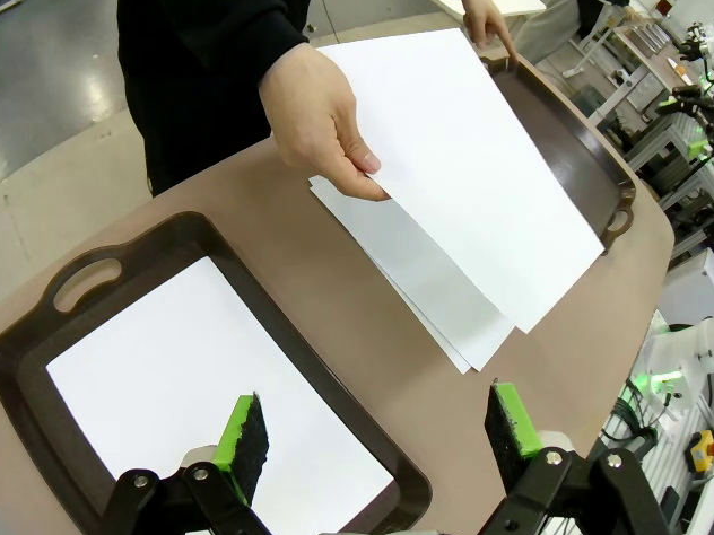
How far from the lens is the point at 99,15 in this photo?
168.6 cm

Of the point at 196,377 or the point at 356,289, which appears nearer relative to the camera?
the point at 196,377

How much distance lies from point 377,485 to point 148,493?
330mm

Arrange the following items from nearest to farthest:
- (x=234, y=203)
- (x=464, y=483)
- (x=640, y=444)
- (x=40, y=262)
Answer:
(x=464, y=483), (x=234, y=203), (x=640, y=444), (x=40, y=262)

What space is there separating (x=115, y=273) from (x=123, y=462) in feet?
0.61

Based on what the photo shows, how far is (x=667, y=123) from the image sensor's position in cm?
155.1

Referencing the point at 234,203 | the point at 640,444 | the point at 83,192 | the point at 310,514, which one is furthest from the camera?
the point at 83,192

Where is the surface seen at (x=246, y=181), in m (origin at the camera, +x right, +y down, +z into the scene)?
(-0.130, -0.102, 0.463)

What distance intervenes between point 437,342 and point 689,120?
2.31m

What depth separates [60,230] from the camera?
3.976 ft

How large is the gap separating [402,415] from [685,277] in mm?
1614

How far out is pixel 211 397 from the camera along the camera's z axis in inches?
13.90

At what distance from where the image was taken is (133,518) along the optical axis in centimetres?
7.1

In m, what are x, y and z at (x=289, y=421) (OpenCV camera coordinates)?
(-0.064, 0.146, 0.365)

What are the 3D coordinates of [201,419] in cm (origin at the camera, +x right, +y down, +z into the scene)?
(-14.4, 14.1, 34.1)

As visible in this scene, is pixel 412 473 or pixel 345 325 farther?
pixel 345 325

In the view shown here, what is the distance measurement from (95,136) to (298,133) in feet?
5.30

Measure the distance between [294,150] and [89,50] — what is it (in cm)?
214.3

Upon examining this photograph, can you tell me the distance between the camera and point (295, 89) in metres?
0.27

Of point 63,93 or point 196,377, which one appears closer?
point 196,377

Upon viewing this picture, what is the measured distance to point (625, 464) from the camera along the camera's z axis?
3.14 inches

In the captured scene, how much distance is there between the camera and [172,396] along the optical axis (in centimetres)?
34.1

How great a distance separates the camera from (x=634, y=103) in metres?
2.84
